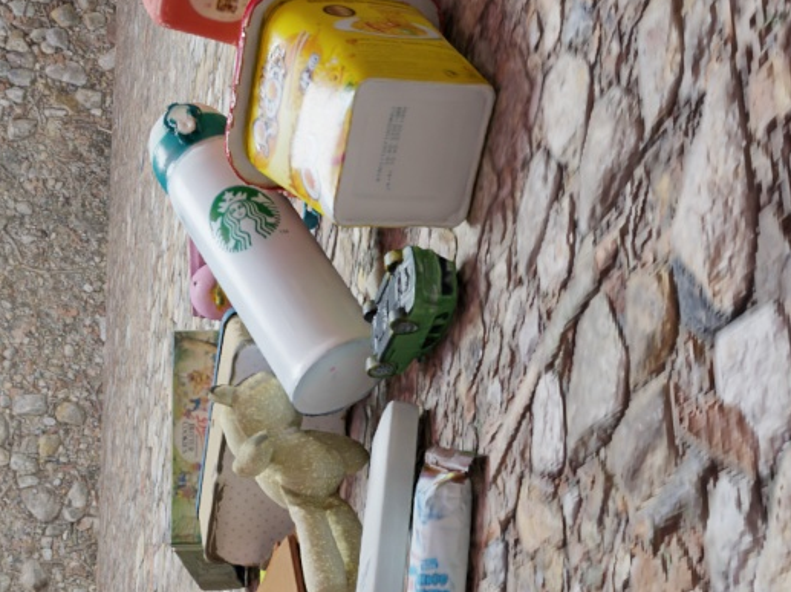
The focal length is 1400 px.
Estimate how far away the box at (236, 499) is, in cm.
93.4
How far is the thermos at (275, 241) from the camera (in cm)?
86.0
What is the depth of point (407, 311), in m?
0.716
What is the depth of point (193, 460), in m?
1.152
